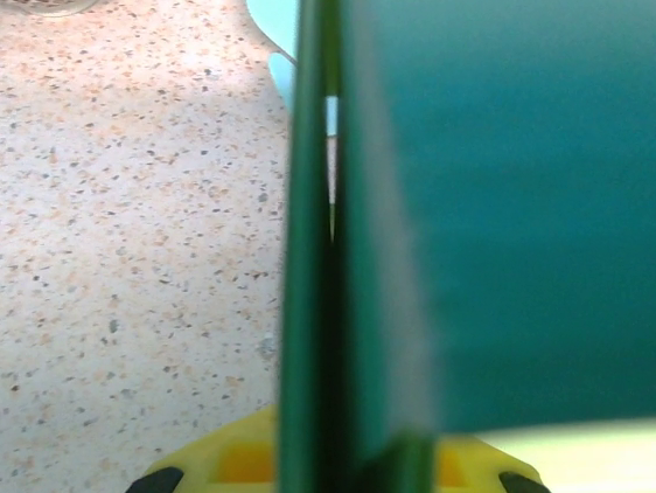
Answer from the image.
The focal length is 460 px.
1. Between the surface at 493,466 and the surface at 19,355, how far is it? Roughly is fine. Use a full sentence.
As the crow flies, the surface at 19,355 to the surface at 493,466 is 19 centimetres.
2. Depth order question: does the surface at 259,326 come after the surface at 248,451 going away from the camera?
Yes.
3. Which is at less depth: the surface at 493,466 or the surface at 93,36? Use a full sentence.
Comparing the surface at 493,466 and the surface at 93,36, the smaller distance from the camera belongs to the surface at 493,466.
4. How far does the camera sit from the surface at 281,448? Roughly is fine. Use a full sentence.
Seen from the camera, the surface at 281,448 lies at a depth of 7 centimetres.
